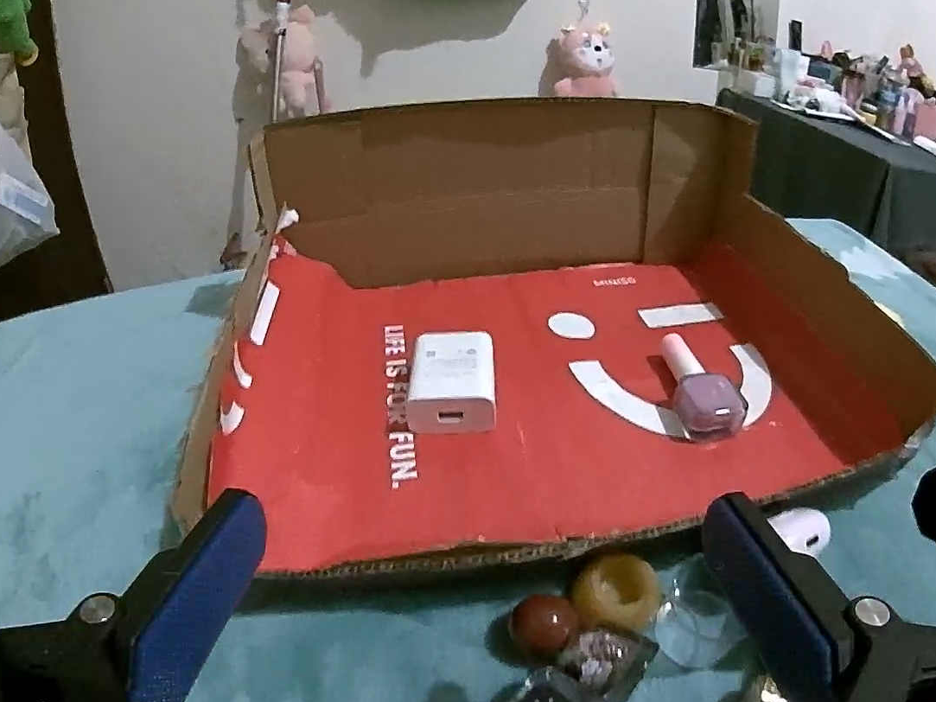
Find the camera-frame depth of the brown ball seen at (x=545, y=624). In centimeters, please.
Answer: roughly 17.1 centimeters
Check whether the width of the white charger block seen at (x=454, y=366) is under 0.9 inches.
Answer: no
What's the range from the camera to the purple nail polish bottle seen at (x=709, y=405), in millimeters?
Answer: roughly 262 millimeters
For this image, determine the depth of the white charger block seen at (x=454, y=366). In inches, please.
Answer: roughly 11.1 inches
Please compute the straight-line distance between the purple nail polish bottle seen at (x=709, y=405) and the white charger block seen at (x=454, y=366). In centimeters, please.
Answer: roughly 13.7 centimeters
